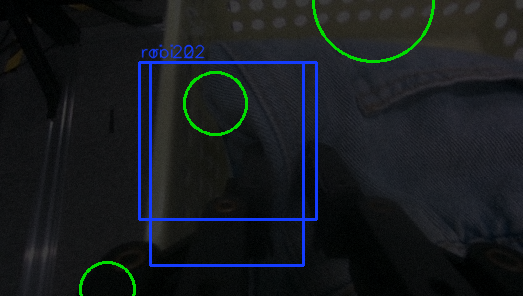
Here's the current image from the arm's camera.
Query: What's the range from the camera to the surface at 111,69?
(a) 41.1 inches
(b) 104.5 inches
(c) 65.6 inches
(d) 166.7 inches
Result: a
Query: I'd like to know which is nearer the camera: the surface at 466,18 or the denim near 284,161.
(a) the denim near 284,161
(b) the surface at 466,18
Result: a
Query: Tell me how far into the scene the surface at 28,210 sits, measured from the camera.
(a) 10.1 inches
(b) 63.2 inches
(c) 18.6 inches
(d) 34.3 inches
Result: d
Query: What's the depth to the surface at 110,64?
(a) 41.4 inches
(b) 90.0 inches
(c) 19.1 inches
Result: a
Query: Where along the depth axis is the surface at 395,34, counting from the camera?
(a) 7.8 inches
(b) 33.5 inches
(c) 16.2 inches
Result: a
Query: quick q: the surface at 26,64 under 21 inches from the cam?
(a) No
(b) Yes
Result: a
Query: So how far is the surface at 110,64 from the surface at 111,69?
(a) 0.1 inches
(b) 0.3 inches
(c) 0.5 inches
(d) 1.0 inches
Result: d
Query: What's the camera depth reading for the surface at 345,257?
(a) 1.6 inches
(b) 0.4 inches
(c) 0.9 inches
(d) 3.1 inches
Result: d
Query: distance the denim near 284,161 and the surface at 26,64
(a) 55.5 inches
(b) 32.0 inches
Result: a
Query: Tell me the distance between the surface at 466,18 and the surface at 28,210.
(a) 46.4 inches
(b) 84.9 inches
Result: a
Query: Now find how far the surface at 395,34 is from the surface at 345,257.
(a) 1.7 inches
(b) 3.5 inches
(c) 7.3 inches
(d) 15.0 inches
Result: c
